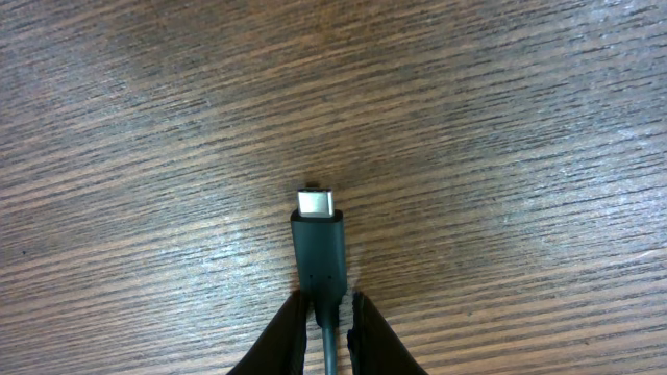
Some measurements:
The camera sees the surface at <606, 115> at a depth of 71 millimetres.
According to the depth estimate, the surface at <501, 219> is 82 millimetres from the camera.
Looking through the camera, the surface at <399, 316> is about 96 millimetres away.
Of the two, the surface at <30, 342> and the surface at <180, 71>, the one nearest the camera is the surface at <180, 71>.
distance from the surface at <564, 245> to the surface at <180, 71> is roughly 99 millimetres
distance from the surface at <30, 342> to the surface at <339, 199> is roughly 107 millimetres
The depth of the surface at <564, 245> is 85 millimetres.
